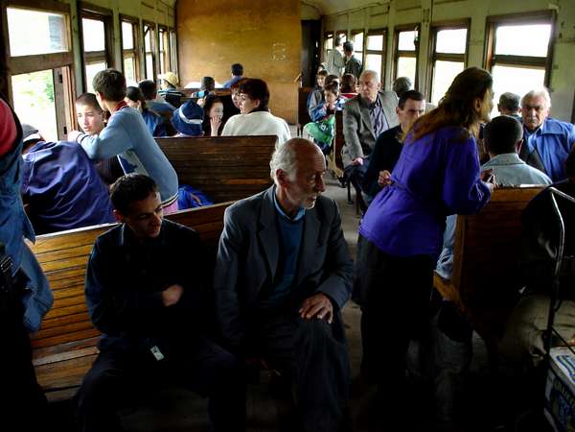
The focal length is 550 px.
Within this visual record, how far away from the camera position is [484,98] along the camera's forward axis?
2.29m

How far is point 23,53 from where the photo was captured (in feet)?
14.2

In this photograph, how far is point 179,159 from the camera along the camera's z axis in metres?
4.34

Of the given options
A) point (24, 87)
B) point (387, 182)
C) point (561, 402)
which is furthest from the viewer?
point (24, 87)

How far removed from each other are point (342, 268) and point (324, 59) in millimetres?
13902

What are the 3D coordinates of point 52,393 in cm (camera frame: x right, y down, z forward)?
(-101, 76, 236)

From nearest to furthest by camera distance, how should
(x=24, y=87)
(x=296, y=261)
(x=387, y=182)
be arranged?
(x=296, y=261) < (x=387, y=182) < (x=24, y=87)

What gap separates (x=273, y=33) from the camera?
13.3m

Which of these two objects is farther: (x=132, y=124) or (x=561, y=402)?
(x=132, y=124)

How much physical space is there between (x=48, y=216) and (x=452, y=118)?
205cm

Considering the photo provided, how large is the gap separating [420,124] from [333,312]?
916 millimetres

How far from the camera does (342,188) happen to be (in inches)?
283

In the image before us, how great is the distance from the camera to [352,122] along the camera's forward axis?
4895 millimetres

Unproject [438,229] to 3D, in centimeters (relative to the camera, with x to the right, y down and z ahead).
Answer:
(69, 6, 251)

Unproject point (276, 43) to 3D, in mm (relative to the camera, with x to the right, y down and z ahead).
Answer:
(-268, -4175, 13336)

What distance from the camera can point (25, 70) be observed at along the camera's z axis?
4.28m

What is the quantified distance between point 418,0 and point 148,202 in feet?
23.1

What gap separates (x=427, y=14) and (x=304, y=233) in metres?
6.29

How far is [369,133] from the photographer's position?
4961mm

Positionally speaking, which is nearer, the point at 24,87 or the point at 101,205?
the point at 101,205

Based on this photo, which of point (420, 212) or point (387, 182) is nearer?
point (420, 212)

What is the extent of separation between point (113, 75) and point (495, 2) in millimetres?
4289

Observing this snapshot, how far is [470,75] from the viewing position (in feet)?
7.43
